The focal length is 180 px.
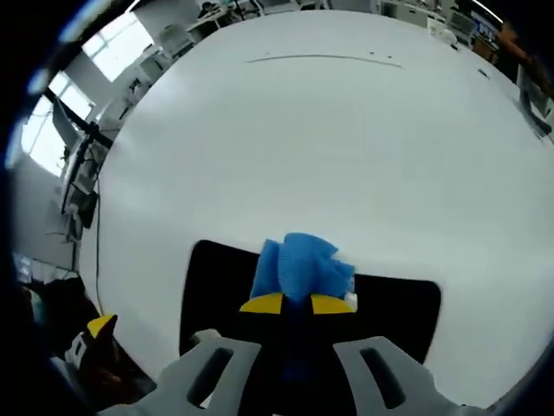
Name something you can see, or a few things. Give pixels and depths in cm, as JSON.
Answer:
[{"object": "blue cloth", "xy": [301, 264], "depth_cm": 11.0}]

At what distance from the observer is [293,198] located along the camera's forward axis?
0.509 feet

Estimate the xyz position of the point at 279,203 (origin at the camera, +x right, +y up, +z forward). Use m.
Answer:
(-0.008, 0.008, 0.157)

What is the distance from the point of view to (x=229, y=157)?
0.605ft

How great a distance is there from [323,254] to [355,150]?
0.103 metres

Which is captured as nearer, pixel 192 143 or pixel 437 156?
pixel 437 156

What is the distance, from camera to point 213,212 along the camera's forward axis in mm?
168

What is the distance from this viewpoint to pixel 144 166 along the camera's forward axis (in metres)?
0.227

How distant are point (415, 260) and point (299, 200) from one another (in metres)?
0.112

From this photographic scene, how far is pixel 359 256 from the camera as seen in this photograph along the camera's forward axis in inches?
5.12

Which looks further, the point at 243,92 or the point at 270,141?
the point at 243,92

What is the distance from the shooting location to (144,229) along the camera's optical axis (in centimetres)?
18.7

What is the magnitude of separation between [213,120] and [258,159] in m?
0.111

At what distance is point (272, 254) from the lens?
12.2 cm

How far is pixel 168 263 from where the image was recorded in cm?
16.3

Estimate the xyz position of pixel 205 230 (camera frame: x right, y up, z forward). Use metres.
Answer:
(-0.080, -0.018, 0.164)

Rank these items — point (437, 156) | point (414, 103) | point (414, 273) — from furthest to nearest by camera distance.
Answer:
point (414, 103) > point (437, 156) > point (414, 273)

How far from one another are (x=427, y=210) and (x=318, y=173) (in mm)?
105
